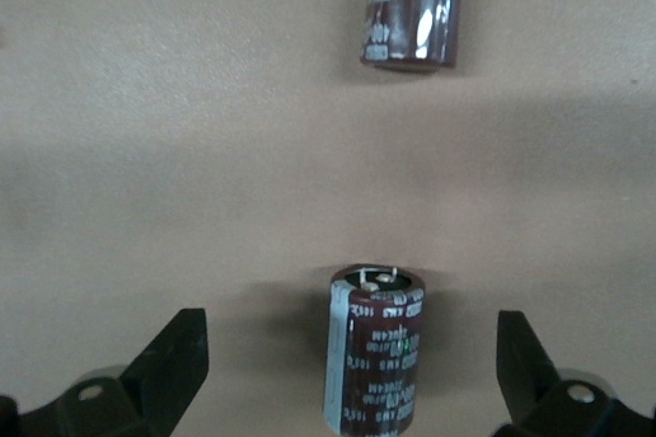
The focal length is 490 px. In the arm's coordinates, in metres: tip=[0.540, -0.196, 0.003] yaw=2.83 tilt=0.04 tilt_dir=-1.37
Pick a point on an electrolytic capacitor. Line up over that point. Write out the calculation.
Electrolytic capacitor: pixel (375, 369)
Spot straight below the gripper: (351, 337)
Error right in the image ≈ 0.009 m
Error up in the image ≈ 0.000 m
Image right, in the arm's axes = (cos(yaw), sin(yaw)) = (cos(2.83), sin(2.83)) = (-0.952, 0.307)
Image up, in the arm's axes = (-sin(yaw), cos(yaw)) = (-0.307, -0.952)
Move = error right × image right + error up × image up = 0.009 × (-0.952, 0.307) + 0.000 × (-0.307, -0.952) = (-0.009, 0.003) m
Goal = tip + move = (0.540, -0.196) + (-0.009, 0.003) = (0.531, -0.193) m
Distance to move = √((-0.009)² + 0.003²) = 0.009 m
Already lined up (within 0.02 m)? 0.009 < 0.02, so yes
